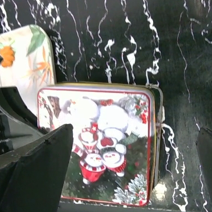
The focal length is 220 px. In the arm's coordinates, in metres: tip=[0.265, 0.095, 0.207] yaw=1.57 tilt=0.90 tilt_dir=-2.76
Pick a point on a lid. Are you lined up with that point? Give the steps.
Lid: pixel (105, 145)
Where the gripper would land if lowered vertically: (189, 108)
Offset right in the image: about -0.103 m
Offset up in the image: about -0.049 m
Image right, in the arm's axes = (cos(yaw), sin(yaw)) = (cos(1.57), sin(1.57)) = (0.001, 1.000)
Image up, in the arm's axes = (-sin(yaw), cos(yaw)) = (-1.000, 0.001)
Move = offset right * image right + offset up * image up = -0.103 * (0.001, 1.000) + (-0.049) * (-1.000, 0.001) = (0.049, -0.103) m
Goal = tip + move = (0.265, 0.095) + (0.049, -0.103) = (0.314, -0.008) m
Distance to move = sqrt(0.049^2 + (-0.103)^2) = 0.114 m
Lined up (within 0.02 m)? 0.114 >= 0.02, so no
